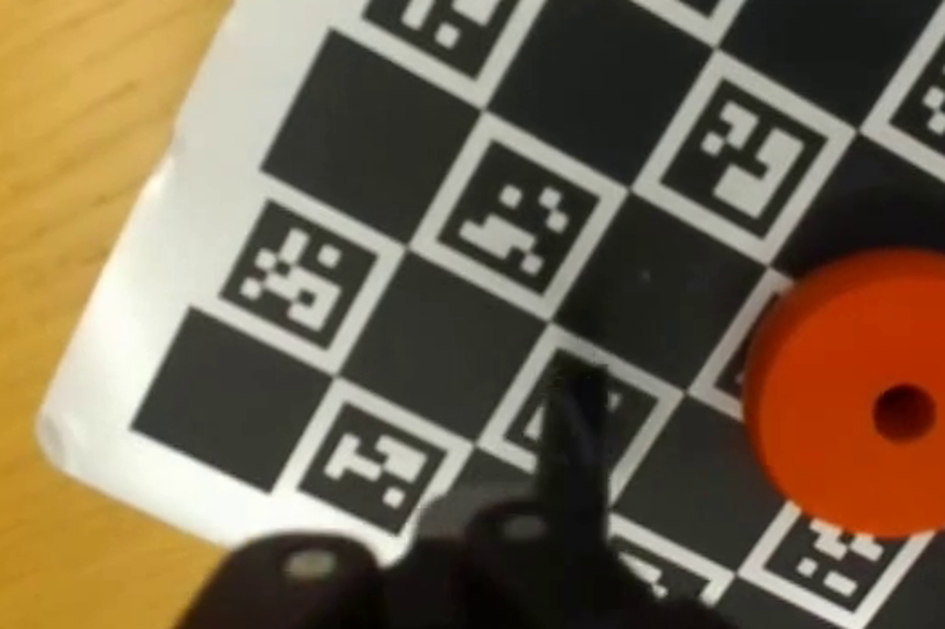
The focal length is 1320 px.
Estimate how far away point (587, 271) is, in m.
0.165
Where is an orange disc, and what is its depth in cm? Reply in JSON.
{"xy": [899, 359], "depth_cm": 15.6}
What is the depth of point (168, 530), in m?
0.199
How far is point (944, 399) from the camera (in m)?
0.157
